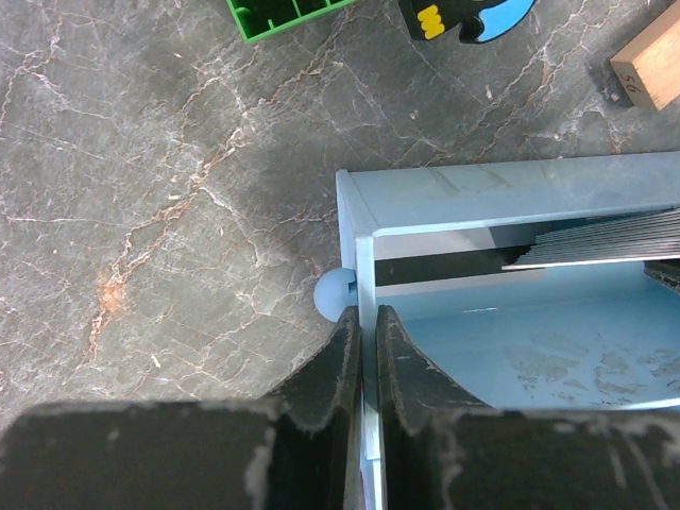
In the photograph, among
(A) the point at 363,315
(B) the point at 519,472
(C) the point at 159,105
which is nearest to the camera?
(B) the point at 519,472

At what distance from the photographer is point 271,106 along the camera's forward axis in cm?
16.9

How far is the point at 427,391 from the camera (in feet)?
0.259

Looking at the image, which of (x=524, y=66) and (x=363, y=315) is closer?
(x=363, y=315)

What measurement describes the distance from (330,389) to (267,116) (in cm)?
11.9

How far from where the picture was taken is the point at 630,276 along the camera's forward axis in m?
0.202

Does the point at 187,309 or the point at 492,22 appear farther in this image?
the point at 187,309

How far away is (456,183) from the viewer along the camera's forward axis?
0.154m

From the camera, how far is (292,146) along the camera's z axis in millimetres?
176

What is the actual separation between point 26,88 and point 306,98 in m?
0.093

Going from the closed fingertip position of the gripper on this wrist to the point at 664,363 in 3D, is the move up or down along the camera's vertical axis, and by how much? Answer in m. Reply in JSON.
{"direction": "down", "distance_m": 0.021}

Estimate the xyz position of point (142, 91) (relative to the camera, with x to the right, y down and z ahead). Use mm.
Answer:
(-68, -57, 165)

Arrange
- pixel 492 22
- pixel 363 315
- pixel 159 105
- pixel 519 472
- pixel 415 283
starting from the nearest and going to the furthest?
1. pixel 519 472
2. pixel 363 315
3. pixel 492 22
4. pixel 159 105
5. pixel 415 283

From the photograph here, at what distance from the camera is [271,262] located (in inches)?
7.71

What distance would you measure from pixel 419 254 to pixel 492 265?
34 millimetres

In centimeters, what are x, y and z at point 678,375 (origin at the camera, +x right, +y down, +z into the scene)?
(12.2, 4.3, 15.4)

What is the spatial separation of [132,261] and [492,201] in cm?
14.2

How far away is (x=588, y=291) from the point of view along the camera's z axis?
203 mm

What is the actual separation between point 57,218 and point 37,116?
3.7cm

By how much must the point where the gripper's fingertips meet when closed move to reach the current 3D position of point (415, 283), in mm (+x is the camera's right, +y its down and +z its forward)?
(24, -7, 52)

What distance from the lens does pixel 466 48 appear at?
0.541 feet

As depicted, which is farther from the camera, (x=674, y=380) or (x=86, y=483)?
(x=674, y=380)

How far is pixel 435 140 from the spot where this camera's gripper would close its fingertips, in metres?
0.076

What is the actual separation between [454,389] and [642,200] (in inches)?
3.47

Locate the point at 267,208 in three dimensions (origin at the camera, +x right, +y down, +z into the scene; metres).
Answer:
(-0.028, -0.018, 0.185)

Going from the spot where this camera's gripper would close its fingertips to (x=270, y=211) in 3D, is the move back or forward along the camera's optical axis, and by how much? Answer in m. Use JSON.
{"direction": "forward", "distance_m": 0.037}

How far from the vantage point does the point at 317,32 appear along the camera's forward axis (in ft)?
0.525
